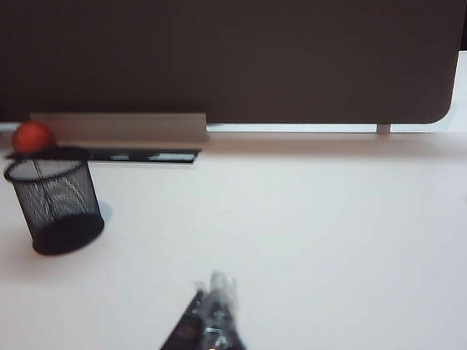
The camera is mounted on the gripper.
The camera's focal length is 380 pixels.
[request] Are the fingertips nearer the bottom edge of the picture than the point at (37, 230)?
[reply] Yes.
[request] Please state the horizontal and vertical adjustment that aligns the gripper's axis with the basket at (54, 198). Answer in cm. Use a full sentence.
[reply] The sideways and vertical offset from the gripper's axis to the basket at (54, 198) is 20.8 centimetres to the left and 18.8 centimetres down.
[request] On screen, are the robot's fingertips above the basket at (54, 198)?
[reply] No.
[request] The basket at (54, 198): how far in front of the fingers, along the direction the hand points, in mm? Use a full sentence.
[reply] In the pointing direction, the distance still to close between the jaws and the basket at (54, 198) is 267 millimetres.
